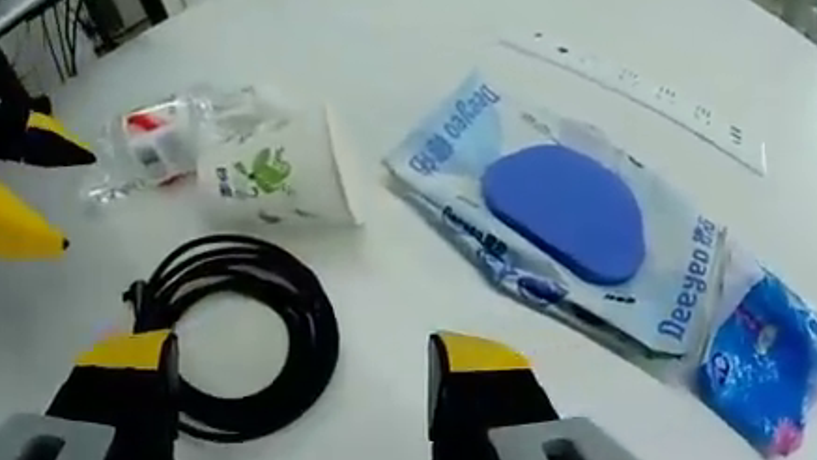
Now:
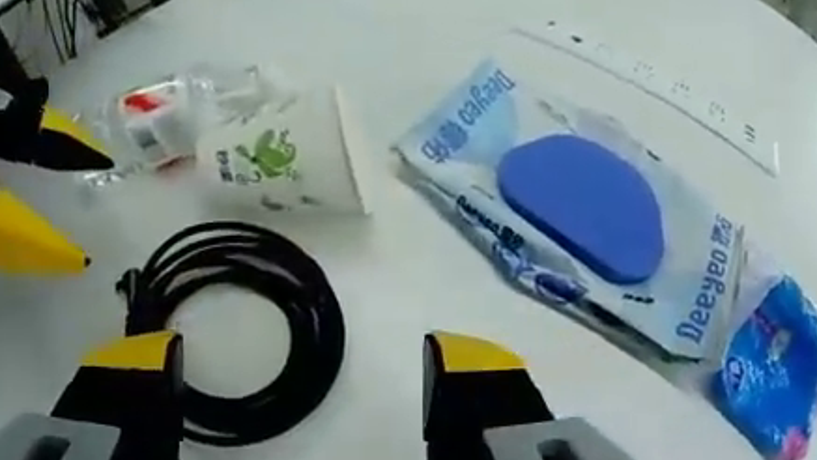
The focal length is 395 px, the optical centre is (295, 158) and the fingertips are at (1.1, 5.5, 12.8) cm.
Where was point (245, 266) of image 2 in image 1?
[246, 275]
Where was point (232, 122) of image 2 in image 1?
[230, 141]
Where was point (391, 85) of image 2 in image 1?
[382, 100]
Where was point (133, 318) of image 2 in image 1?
[140, 325]
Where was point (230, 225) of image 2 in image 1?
[231, 238]
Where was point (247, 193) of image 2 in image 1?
[245, 207]
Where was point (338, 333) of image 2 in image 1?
[333, 337]
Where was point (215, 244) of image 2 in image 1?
[217, 255]
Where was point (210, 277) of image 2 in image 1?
[212, 286]
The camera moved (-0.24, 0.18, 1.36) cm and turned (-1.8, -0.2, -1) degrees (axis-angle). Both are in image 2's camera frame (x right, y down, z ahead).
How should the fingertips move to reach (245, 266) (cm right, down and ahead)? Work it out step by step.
Same point in image 1: (246, 275)
Lens distortion: small
Corrected for the turn = (246, 275) rotated by (1.8, 0.2, 1) degrees = (246, 261)
Shift in y = 261 - 266 = -5 px, too small to triangulate
Depth ~ 19.4 cm
Right of the camera ~ -2.5 cm
Down from the camera ~ 5.5 cm
From the fingertips = (right, down, depth) - fingertips = (-2.5, 5.5, 19.4) - (1.1, 5.5, 12.8) = (-3.6, 0.0, 6.6) cm
Between the fingers? no
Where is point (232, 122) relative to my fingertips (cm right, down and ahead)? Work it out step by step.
Same point in image 1: (230, 141)
Lens distortion: small
Corrected for the turn = (230, 141) rotated by (1.8, 0.2, 1) degrees = (232, 127)
Shift in y = 127 - 122 = 5 px, too small to triangulate
Depth ~ 20.4 cm
Right of the camera = (x - centre x) * depth / focal length = (232 - 295) * 20.4 / 395 = -3.3 cm
Down from the camera = (y - centre y) * depth / focal length = (122 - 158) * 20.4 / 395 = -1.9 cm
From the fingertips = (right, down, depth) - fingertips = (-3.3, -1.9, 20.4) - (1.1, 5.5, 12.8) = (-4.4, -7.4, 7.6) cm
Between the fingers? no
